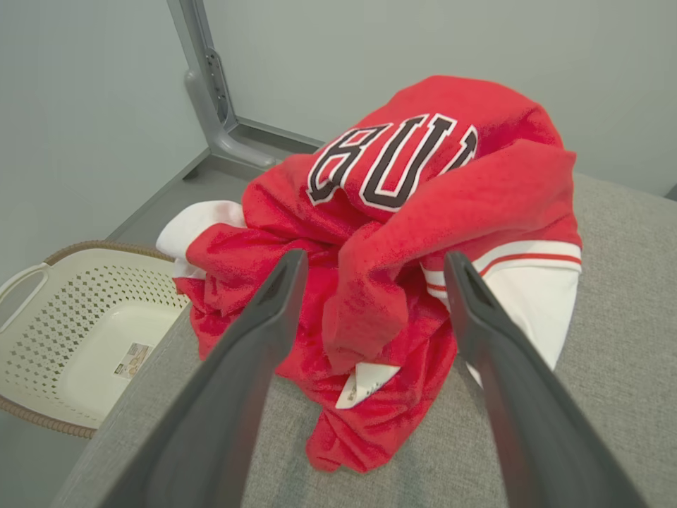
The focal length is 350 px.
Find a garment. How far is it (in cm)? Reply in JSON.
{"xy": [440, 178], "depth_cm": 15.4}
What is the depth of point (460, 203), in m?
0.145
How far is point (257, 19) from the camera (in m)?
0.664
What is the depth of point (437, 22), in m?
0.551
